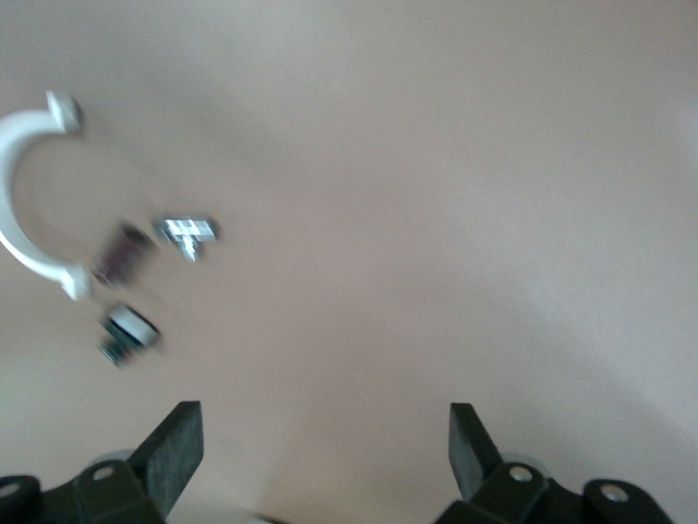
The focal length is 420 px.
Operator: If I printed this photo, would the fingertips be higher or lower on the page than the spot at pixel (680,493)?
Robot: higher
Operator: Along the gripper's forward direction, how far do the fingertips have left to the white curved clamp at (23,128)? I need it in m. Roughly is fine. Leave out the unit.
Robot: 0.26
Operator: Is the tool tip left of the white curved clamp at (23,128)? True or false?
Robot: false
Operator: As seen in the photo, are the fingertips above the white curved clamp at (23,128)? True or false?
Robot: false
